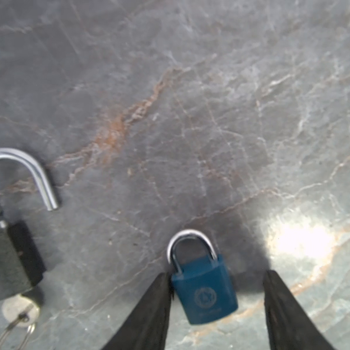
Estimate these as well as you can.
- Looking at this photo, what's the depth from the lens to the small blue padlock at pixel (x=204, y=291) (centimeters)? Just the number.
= 8.7
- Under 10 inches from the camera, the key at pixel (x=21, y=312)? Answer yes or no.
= Yes.
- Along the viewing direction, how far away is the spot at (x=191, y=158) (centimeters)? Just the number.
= 8.6
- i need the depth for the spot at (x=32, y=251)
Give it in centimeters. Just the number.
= 10.9
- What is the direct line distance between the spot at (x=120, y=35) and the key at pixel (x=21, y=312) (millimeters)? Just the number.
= 128
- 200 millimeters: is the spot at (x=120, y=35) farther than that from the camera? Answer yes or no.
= No.
